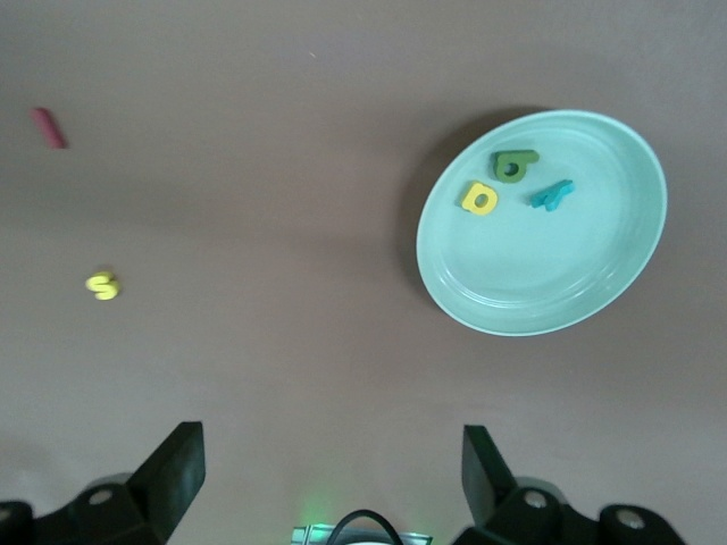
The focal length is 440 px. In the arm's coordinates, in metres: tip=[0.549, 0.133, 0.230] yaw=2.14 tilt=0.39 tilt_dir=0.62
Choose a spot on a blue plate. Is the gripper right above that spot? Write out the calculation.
Blue plate: at (520, 269)
Where the gripper would land: (344, 213)
Error right in the picture ≈ 0.156 m
Error up in the picture ≈ -0.053 m
Picture right, in the arm's axes = (cos(yaw), sin(yaw)) = (cos(2.14), sin(2.14)) = (-0.539, 0.842)
Picture up, in the arm's axes = (-sin(yaw), cos(yaw)) = (-0.842, -0.539)
Move = error right × picture right + error up × picture up = 0.156 × (-0.539, 0.842) + (-0.053) × (-0.842, -0.539) = (-0.039, 0.160) m
New position = tip + move = (0.549, 0.133) + (-0.039, 0.160) = (0.510, 0.293) m
Length of the move = √((-0.039)² + 0.160²) = 0.165 m
Lined up (within 0.02 m)? 0.165 ≥ 0.02, so no
